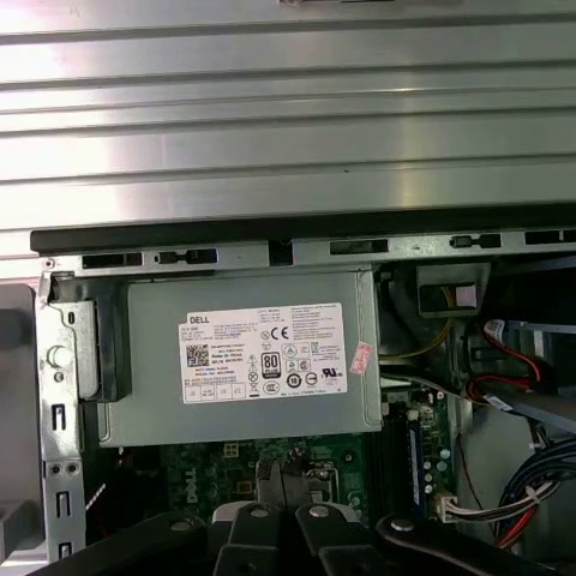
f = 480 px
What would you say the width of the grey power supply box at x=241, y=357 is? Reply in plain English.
The width across the grey power supply box at x=241, y=357 works out to 0.077 meters.
